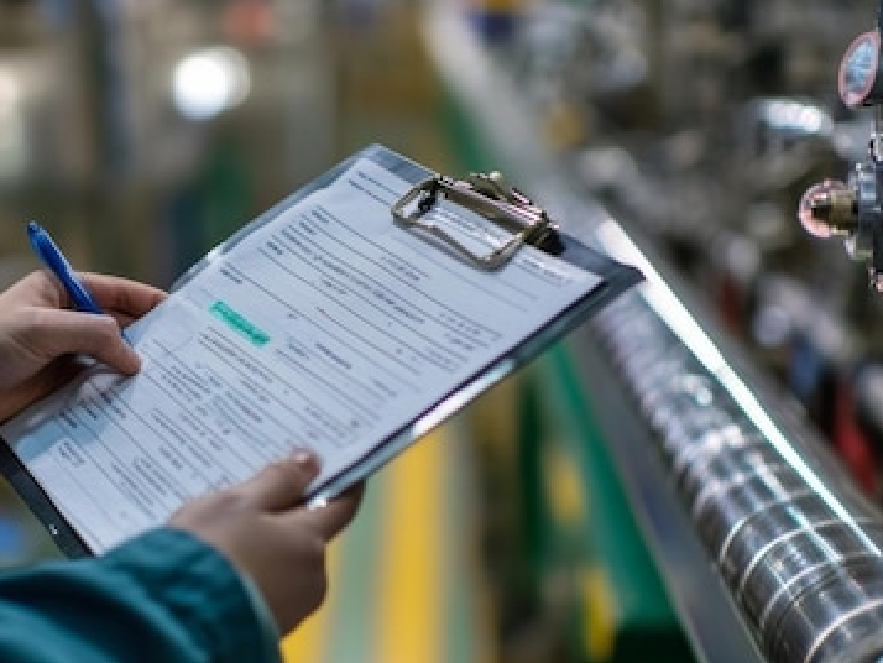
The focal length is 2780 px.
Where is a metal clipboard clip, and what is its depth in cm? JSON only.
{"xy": [483, 206], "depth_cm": 135.7}
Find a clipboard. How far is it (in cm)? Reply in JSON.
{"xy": [310, 347], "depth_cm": 134.0}
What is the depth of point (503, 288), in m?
1.31
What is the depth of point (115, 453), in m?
1.35
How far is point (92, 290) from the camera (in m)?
1.49
